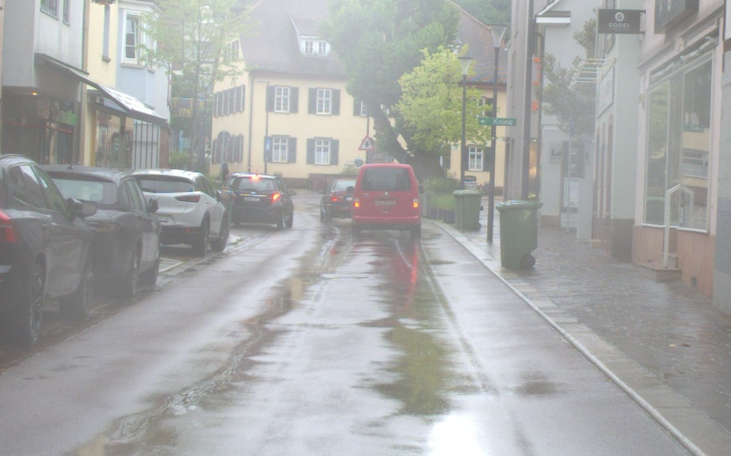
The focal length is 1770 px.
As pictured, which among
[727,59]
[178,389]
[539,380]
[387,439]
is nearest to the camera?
[387,439]

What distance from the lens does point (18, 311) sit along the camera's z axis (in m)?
14.9

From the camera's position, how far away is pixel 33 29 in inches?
1535

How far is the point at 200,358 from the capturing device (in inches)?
569

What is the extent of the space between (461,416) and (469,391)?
50.9 inches

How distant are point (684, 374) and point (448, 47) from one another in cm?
5629

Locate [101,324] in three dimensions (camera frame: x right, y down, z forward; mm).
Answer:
(-2685, 983, 18116)

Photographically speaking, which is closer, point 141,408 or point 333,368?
point 141,408

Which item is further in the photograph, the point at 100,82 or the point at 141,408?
the point at 100,82

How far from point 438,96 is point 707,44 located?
3881 cm

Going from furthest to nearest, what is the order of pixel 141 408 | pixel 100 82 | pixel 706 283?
1. pixel 100 82
2. pixel 706 283
3. pixel 141 408

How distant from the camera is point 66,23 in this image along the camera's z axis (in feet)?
133

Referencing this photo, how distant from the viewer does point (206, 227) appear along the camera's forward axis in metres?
31.2

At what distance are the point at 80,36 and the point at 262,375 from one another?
100 ft

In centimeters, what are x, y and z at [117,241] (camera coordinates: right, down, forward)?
(-290, 16, 2076)

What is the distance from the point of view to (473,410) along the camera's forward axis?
11518mm

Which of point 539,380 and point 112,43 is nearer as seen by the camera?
point 539,380

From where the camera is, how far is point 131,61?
51326 millimetres

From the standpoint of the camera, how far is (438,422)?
35.9ft

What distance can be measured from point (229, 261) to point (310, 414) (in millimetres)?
18754

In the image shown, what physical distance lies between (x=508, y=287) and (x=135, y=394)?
476 inches

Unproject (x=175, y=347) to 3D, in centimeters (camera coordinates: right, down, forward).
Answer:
(-163, 101, 1520)

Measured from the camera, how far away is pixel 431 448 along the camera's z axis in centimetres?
981
